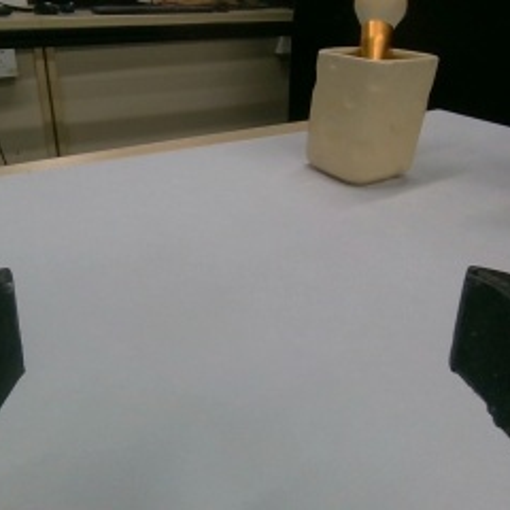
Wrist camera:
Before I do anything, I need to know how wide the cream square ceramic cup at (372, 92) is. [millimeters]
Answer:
99
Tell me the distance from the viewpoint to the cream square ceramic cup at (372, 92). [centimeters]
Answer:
37.7
